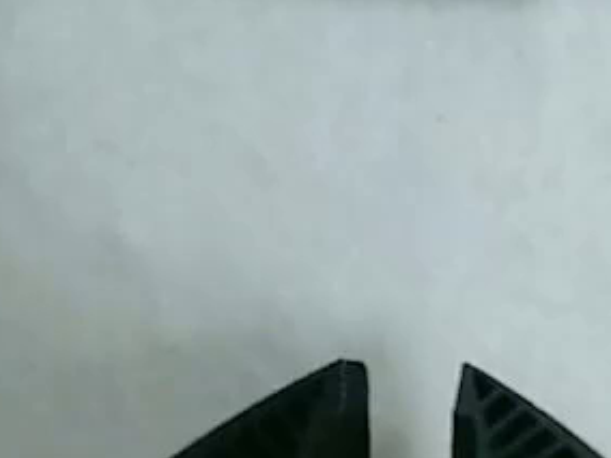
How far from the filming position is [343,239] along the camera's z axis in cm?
13.8

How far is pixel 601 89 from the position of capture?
0.137 meters

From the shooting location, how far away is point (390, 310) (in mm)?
136

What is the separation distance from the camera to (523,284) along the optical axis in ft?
0.443

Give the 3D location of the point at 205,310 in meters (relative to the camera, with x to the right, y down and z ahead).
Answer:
(-0.014, 0.011, 0.138)

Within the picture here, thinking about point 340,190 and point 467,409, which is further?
point 340,190

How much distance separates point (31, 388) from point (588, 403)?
0.254 feet

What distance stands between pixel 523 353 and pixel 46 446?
2.64 inches

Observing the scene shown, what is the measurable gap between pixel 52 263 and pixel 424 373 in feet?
0.177

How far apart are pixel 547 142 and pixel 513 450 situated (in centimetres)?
5.0

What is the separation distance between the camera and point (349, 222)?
0.138 m

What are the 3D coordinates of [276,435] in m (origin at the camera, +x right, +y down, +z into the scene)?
(-0.003, 0.024, 0.112)

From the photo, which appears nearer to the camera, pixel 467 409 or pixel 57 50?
pixel 467 409

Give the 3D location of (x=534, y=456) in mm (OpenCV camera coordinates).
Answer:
(25, 25, 104)

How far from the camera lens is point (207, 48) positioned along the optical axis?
0.467 ft

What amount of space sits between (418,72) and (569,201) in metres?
0.029

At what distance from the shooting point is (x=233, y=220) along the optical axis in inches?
5.48

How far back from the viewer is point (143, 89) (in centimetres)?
14.2

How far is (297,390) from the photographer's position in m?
0.121
